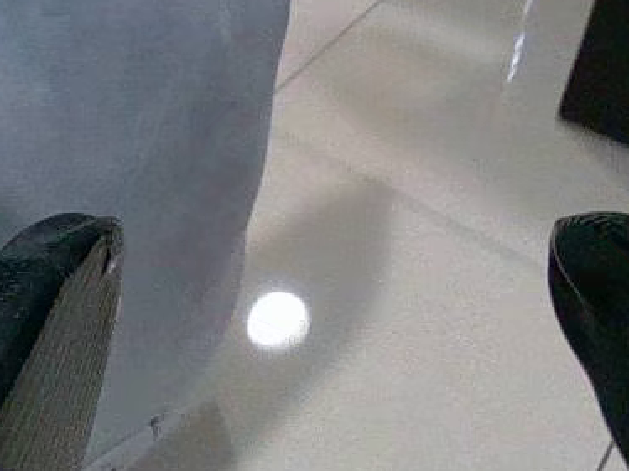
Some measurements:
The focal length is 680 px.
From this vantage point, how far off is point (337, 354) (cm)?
Approximately 70cm.
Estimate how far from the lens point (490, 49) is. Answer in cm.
The camera is 97cm from point (490, 49).
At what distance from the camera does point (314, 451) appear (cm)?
Estimated at 64cm.
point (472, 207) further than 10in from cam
yes
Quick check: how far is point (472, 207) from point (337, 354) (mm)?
Roughly 249mm.
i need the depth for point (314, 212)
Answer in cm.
Around 82cm.
